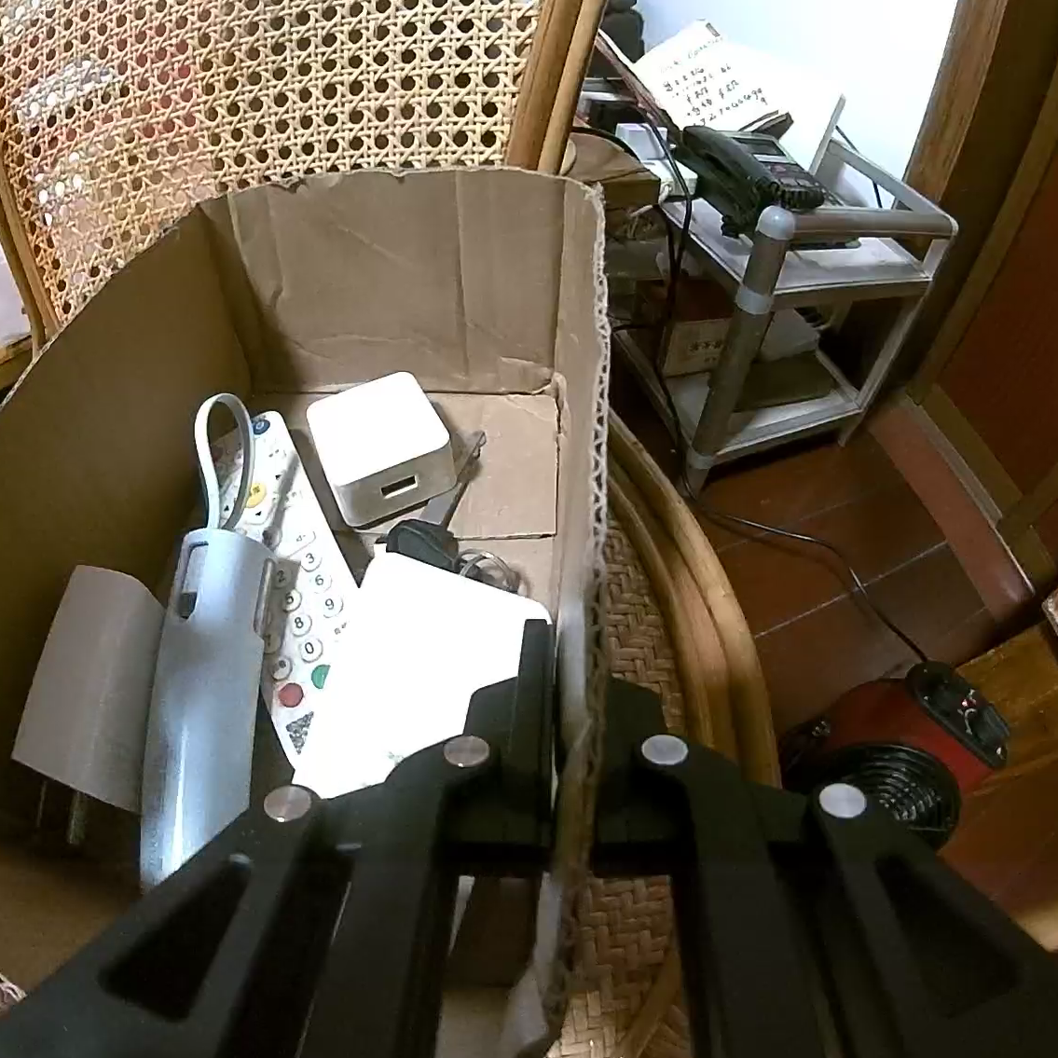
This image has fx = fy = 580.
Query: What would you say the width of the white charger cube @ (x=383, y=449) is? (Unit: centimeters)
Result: around 4.6 cm
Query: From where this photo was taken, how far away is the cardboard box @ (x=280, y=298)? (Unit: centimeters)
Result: around 21.4 cm
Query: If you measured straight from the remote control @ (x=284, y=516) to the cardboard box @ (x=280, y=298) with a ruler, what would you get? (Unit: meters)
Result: around 0.099 m
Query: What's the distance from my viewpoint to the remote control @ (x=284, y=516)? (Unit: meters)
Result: around 0.183 m
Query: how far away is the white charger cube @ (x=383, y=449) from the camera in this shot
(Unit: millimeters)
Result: around 193 mm
